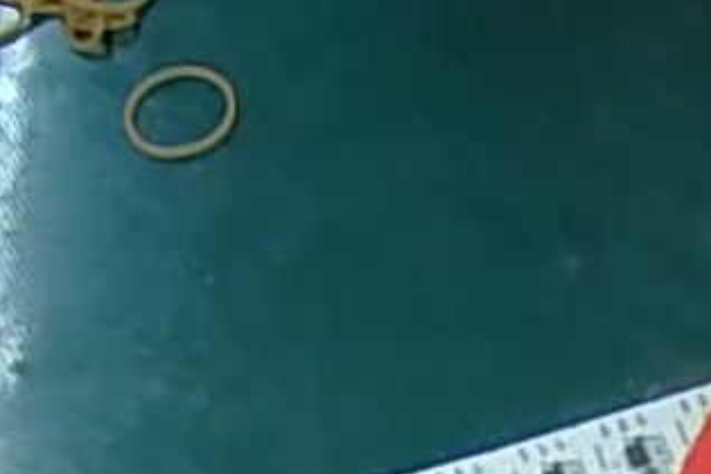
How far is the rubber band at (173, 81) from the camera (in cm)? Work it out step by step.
Edge pixels: (121, 113), (239, 113)
Actual size: about 3.0 cm
Apparent size = 239 - 121 = 118 px
Focal length: about 1560 px
Depth = focal length * actual size / apparent size = 1560 * 3.0 / 118 = 39.7 cm
